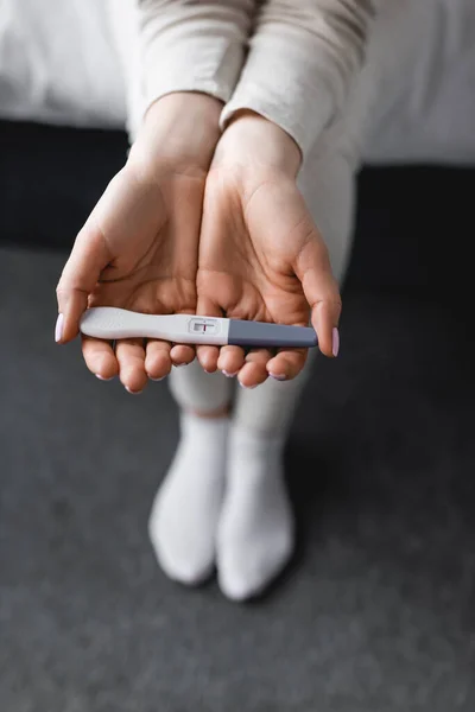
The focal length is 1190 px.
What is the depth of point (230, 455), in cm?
94.4
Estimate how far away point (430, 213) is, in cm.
95.9
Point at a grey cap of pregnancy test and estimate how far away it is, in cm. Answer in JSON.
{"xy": [270, 335], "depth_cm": 70.9}
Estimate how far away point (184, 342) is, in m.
0.714
